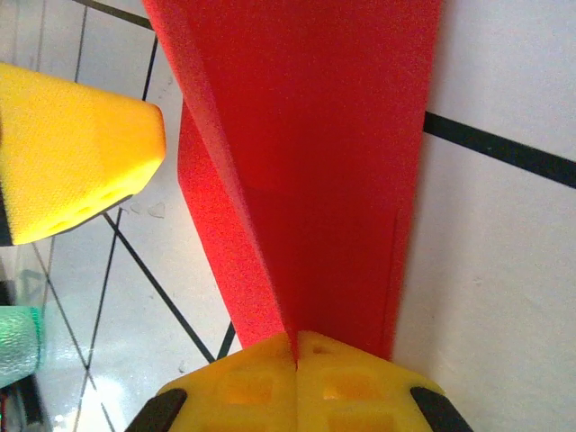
As far as I can tell, point (482, 182) is 6.7 centimeters from the camera.
Of point (301, 385) and point (15, 164), the one nearer the lens is point (301, 385).
Point (494, 279) and point (316, 35) are 6.0 centimeters apart.
Point (316, 35) sits 7.4 centimeters from the camera.
In the real scene, point (301, 385) and point (15, 164) are separated by 9.5 centimeters, point to point.
The camera's distance to point (199, 395) comes out to 6.2 centimeters.
The camera sees point (379, 251) at a depth of 7.7 centimeters.
